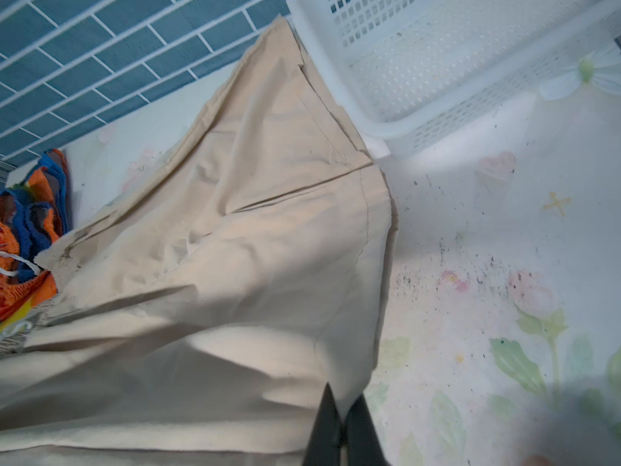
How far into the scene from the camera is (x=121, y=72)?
54.5 centimetres

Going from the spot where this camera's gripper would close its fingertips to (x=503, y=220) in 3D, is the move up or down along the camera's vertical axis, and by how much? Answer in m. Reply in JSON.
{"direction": "up", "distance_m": 0.065}

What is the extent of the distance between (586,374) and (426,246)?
0.164 m

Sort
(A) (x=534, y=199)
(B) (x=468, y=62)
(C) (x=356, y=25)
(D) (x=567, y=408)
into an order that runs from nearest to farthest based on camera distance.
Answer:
(D) (x=567, y=408), (A) (x=534, y=199), (B) (x=468, y=62), (C) (x=356, y=25)

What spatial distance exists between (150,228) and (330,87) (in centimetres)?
30.4

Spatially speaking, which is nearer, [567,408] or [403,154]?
[567,408]

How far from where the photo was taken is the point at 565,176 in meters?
0.242

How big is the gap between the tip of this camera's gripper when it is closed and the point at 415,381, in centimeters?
19.4

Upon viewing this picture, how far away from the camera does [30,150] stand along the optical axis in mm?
690

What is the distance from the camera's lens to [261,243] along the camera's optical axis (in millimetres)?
336

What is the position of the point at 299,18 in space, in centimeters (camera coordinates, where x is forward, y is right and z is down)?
(30.7, -1.1, -22.8)

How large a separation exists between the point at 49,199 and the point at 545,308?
783mm

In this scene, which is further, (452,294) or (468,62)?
(468,62)

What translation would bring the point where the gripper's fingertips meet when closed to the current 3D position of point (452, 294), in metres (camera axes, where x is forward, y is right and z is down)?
(0.159, 0.136, 0.006)

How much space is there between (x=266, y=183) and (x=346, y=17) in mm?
239

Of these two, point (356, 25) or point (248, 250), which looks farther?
point (356, 25)

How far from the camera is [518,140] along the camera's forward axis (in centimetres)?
27.0

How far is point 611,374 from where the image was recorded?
186mm

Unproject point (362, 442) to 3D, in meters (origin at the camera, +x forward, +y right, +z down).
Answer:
(0.063, 0.013, 0.049)

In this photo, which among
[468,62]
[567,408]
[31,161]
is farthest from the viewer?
[31,161]

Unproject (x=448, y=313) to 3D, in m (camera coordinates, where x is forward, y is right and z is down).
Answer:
(0.247, 0.139, 0.076)

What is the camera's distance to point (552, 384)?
19.9 cm

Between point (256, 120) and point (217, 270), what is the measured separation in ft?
0.669

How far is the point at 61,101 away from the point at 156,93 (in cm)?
17.8

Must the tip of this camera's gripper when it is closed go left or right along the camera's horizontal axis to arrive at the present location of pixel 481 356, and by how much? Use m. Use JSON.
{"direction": "right", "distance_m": 0.150}

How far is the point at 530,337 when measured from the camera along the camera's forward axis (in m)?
0.215

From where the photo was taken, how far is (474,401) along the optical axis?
0.217 m
